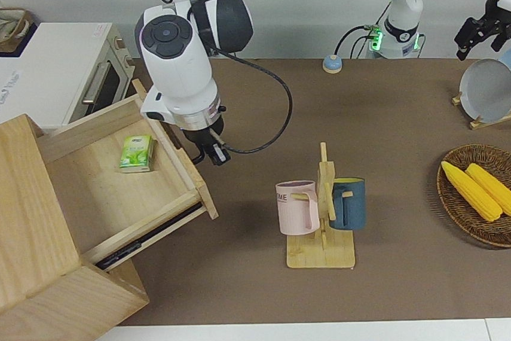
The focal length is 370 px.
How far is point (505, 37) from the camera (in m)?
0.774
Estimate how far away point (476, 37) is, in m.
0.736
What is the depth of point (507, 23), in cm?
68.3
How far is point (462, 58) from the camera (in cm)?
77.8
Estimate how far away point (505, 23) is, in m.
0.684
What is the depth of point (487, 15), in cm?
69.8
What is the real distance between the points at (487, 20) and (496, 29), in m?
0.028
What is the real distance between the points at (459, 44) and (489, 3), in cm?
9.0
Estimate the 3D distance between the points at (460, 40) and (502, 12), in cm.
9.1
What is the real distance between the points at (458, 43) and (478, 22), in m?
0.054
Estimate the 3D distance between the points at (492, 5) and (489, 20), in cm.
3.0
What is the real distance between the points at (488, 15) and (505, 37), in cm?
11.0
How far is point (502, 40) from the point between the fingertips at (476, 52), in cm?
5.5
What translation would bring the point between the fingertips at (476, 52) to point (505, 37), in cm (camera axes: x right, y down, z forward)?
4.7, -2.6, -2.8
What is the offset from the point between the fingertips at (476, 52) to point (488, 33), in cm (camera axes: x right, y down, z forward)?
-1.5, -2.3, -8.1
